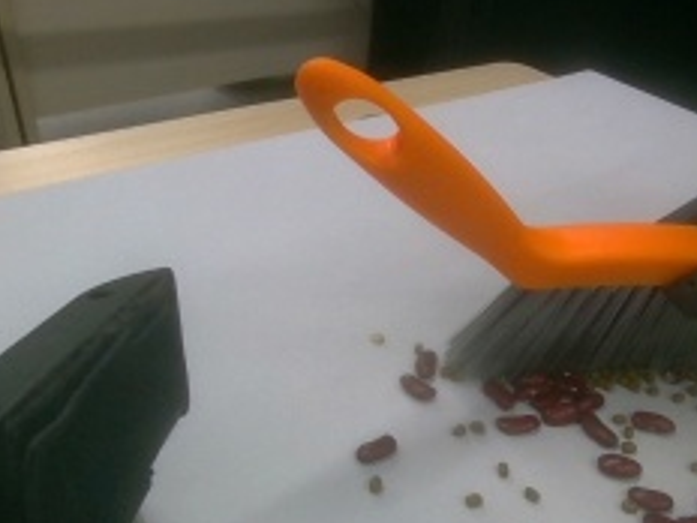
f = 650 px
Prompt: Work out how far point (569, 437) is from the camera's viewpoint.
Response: 9.9 inches.

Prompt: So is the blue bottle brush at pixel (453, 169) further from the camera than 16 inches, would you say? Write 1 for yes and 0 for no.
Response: I can't spot any blue bottle brush.

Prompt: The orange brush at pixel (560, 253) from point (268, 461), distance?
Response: 5.0 inches.

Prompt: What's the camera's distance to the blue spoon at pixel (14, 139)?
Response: I can't spot any blue spoon.

